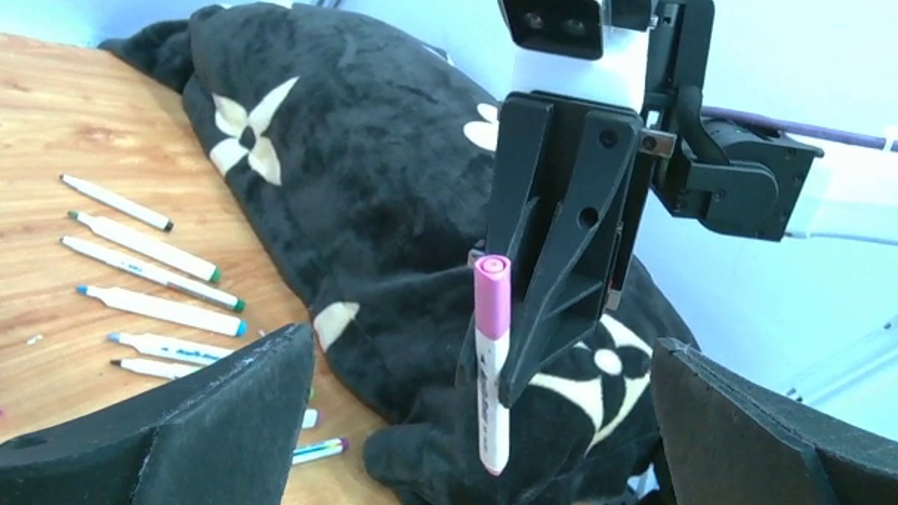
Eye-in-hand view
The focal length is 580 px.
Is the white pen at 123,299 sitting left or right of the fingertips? left
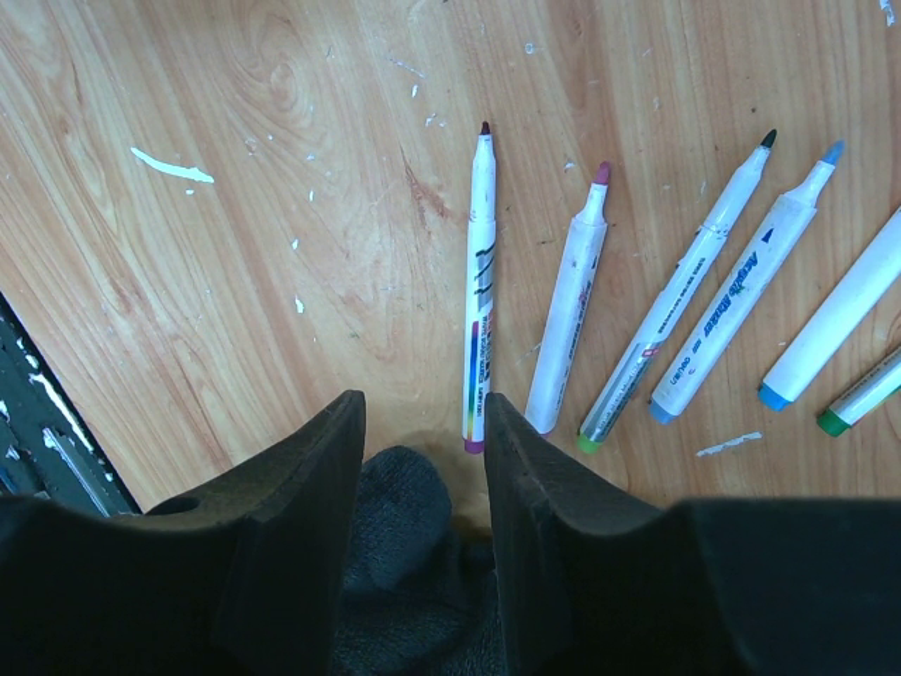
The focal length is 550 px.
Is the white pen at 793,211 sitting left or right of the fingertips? right
